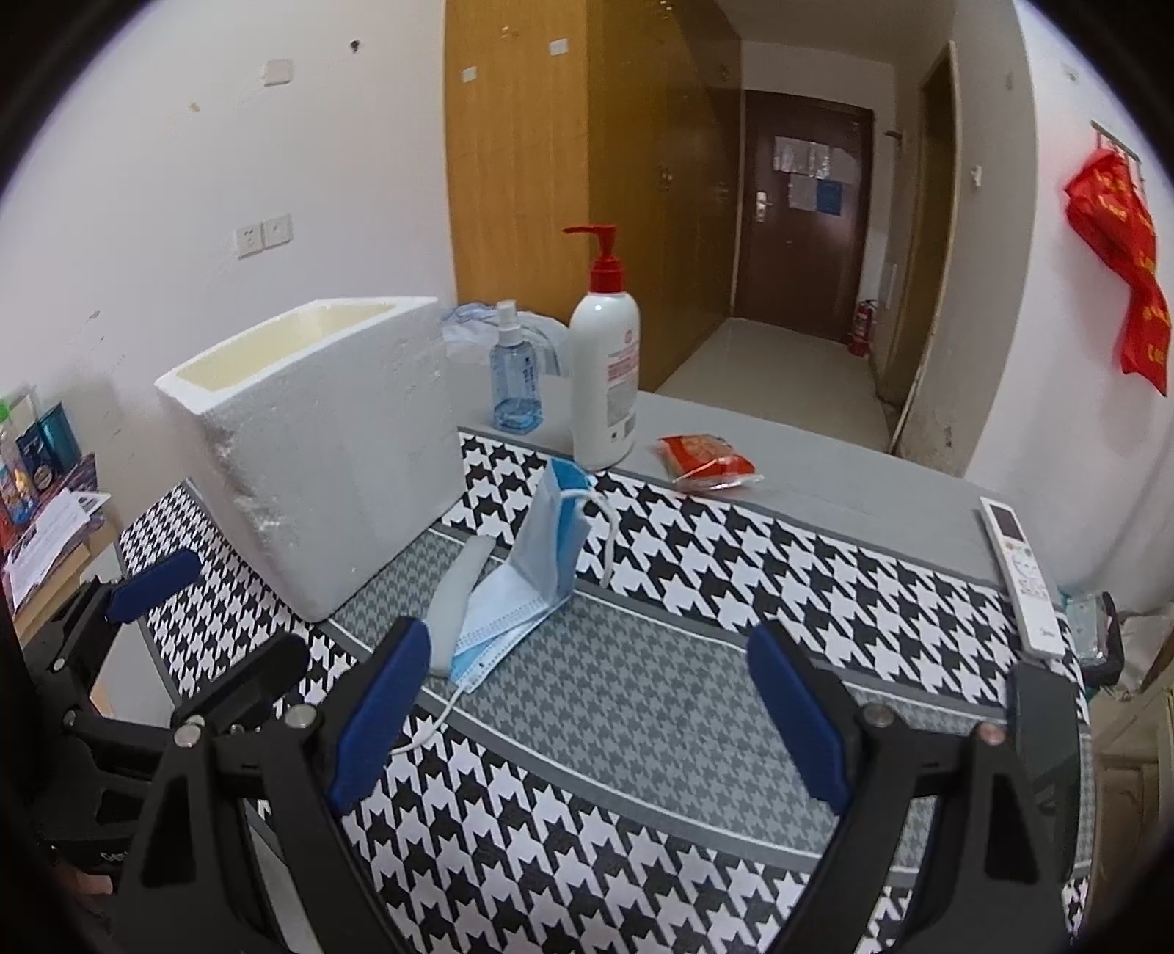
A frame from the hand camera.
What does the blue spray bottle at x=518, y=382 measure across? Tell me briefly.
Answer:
Best guess: 46 mm.
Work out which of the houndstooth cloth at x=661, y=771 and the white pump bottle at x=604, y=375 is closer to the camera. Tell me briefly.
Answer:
I'd say the houndstooth cloth.
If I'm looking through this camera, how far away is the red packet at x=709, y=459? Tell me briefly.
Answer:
The red packet at x=709, y=459 sits about 349 mm away.
